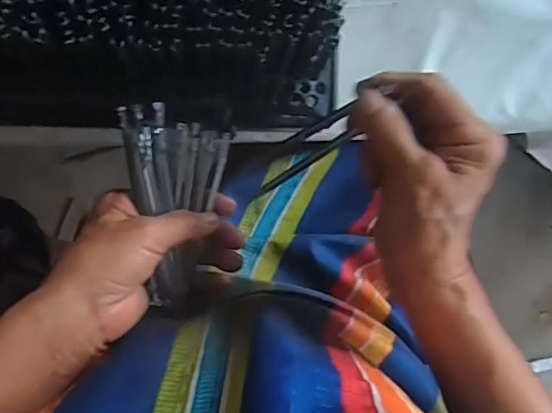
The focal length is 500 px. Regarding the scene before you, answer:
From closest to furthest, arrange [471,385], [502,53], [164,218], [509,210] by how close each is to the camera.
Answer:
1. [471,385]
2. [164,218]
3. [502,53]
4. [509,210]

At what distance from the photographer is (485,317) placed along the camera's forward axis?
0.923 ft

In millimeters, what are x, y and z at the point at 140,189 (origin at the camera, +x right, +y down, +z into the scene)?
(-89, -11, 331)

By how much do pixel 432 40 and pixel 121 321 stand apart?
354mm

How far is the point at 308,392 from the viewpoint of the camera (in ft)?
0.71

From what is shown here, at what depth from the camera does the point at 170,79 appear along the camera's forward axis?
0.32m

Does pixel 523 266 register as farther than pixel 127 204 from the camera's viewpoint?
Yes

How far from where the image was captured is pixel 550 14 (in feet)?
1.54

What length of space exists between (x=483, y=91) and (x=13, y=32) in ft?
1.26

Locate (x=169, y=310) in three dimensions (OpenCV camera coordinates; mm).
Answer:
(-73, 72, 346)

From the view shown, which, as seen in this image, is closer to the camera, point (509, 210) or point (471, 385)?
point (471, 385)

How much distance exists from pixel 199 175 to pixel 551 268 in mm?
974

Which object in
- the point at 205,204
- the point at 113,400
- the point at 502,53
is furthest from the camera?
the point at 502,53

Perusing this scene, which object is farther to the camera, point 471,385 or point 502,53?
point 502,53

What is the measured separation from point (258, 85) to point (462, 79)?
219 mm

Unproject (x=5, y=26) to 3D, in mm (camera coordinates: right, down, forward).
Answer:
(-141, -94, 263)

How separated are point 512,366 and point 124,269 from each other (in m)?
0.23

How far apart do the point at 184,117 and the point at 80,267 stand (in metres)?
0.12

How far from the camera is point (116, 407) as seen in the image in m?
0.24

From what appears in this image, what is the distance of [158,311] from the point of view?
0.34m

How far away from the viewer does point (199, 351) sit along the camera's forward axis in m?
0.29

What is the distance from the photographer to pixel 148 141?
1.080 feet

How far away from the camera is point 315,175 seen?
18.54 inches
